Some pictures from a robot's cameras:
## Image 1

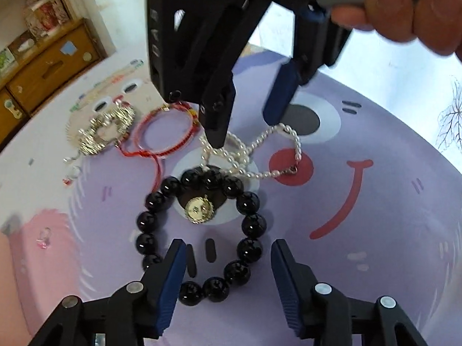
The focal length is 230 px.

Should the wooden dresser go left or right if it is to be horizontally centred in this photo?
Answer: right
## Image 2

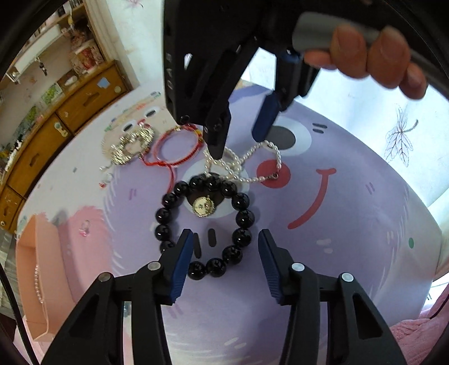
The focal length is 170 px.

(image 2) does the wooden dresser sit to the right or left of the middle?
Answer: left
